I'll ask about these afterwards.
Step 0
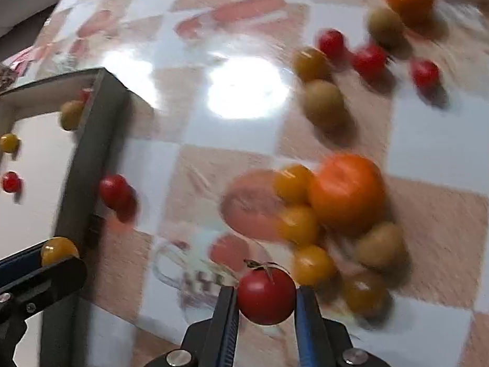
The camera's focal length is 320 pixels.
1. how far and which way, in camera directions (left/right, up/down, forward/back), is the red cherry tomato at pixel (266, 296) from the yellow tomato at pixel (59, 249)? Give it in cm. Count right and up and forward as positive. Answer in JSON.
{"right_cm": 11, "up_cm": -1, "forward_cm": -3}
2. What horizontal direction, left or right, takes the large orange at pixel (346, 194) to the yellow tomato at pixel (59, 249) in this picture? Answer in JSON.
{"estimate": "left"}
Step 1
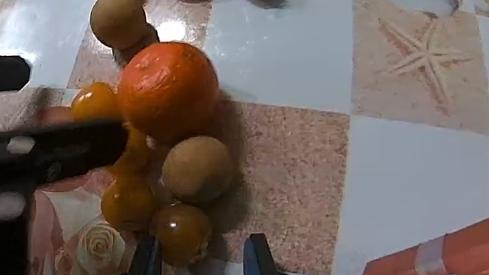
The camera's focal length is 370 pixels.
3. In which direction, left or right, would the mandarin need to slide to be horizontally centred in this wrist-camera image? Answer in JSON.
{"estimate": "right"}
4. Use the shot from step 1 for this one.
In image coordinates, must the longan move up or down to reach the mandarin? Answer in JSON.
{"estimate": "up"}
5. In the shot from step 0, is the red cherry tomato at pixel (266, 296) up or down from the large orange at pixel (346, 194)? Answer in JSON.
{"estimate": "down"}
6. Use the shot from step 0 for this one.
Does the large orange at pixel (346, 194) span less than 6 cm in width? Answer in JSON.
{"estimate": true}
